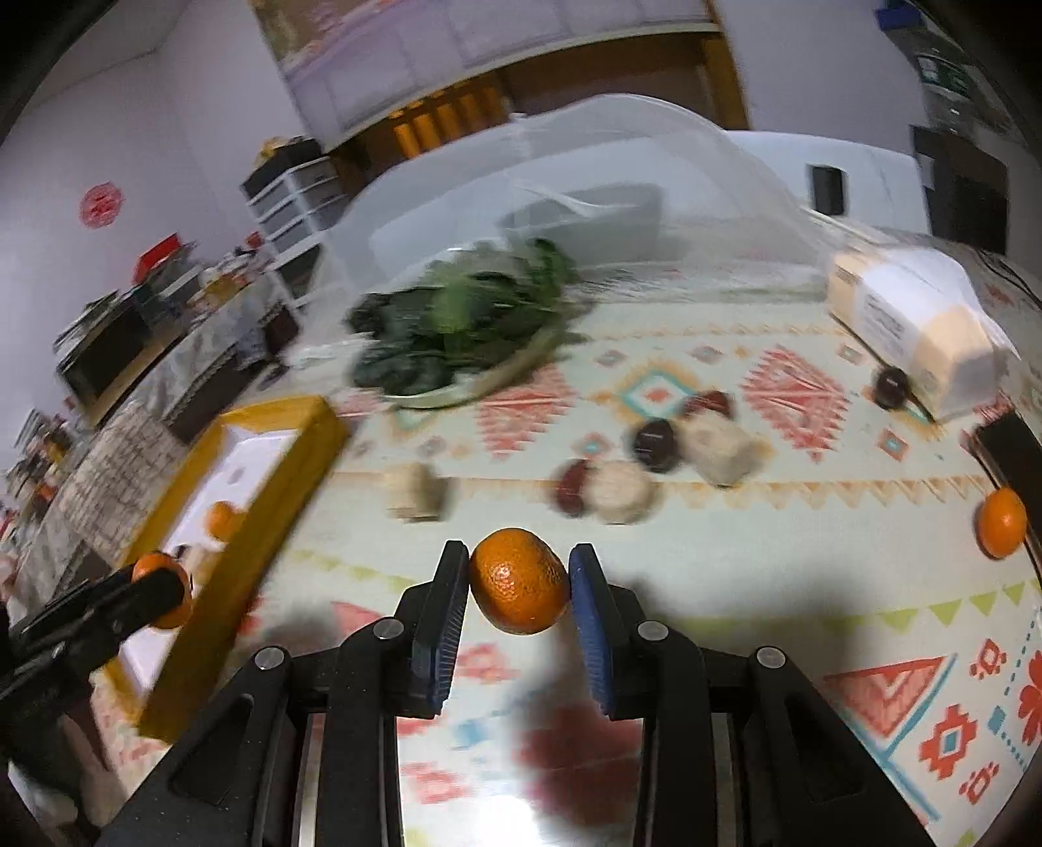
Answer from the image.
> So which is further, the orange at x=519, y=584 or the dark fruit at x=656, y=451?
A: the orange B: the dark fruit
B
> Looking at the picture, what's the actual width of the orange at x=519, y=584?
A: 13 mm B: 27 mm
B
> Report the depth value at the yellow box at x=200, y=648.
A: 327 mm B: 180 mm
B
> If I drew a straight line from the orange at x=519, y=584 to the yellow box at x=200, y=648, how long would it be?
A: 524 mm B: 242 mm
B
